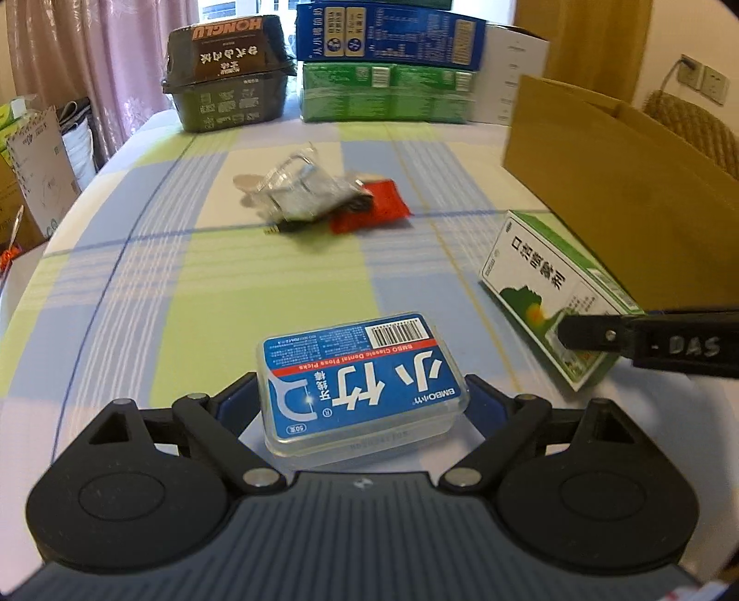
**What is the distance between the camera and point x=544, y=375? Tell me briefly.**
Close to 193 millimeters.

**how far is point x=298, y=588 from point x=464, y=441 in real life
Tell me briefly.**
147 millimeters

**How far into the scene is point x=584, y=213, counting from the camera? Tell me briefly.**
Close to 283 millimeters.

